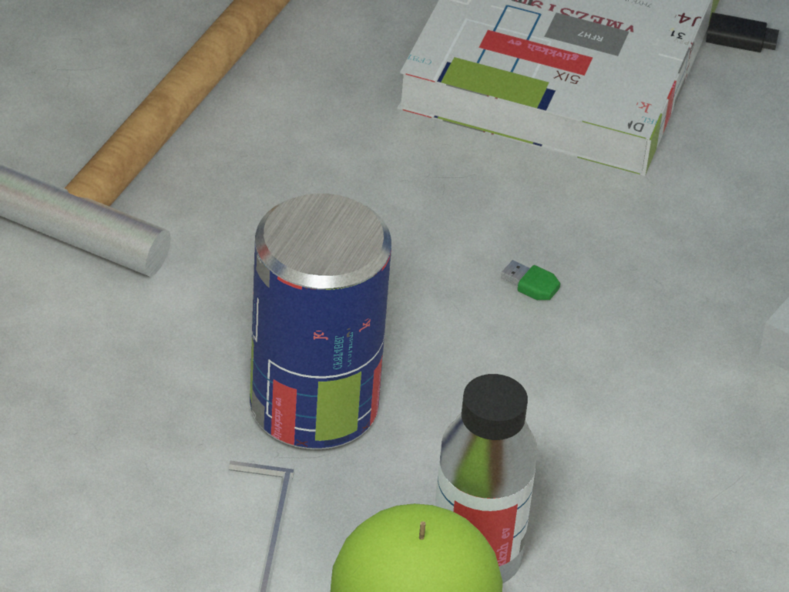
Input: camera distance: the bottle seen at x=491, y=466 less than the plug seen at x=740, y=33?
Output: yes
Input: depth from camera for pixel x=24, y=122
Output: 1.58 m
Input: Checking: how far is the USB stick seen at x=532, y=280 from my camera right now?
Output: 1.50 m
